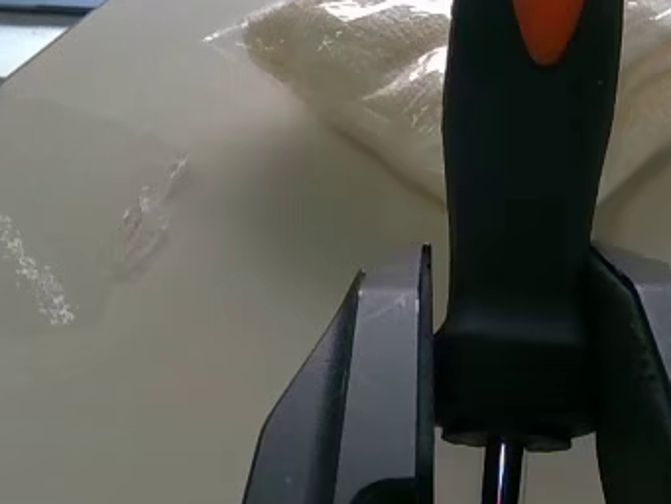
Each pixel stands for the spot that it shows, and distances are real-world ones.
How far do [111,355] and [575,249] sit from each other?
11.5cm

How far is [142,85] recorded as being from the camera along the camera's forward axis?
0.243 metres

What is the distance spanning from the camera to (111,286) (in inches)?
7.38

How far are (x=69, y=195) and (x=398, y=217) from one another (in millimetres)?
87

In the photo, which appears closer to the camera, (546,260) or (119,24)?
(546,260)

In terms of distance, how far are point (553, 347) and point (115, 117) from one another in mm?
179

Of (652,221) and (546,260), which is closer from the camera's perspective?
(546,260)

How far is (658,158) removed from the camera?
18.7 cm

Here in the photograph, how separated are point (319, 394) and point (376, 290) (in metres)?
0.014

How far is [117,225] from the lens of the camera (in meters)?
0.201

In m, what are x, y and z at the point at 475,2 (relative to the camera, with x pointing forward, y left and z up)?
(0.090, -0.017, 0.030)

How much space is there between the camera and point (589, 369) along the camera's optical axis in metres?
0.084

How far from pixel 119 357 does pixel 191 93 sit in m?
0.094

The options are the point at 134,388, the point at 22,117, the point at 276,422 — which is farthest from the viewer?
the point at 22,117

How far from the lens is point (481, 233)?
0.094 meters

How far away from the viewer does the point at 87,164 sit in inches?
8.63

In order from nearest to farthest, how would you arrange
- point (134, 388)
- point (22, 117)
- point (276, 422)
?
point (276, 422) → point (134, 388) → point (22, 117)

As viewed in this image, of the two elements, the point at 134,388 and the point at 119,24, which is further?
the point at 119,24

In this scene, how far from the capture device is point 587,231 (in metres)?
0.092

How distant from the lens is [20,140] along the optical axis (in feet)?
0.760

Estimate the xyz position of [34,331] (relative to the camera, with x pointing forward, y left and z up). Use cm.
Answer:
(18.1, 6.6, -1.8)

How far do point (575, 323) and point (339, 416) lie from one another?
0.033m

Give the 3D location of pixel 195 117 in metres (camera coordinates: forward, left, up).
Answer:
(0.227, 0.039, 0.038)
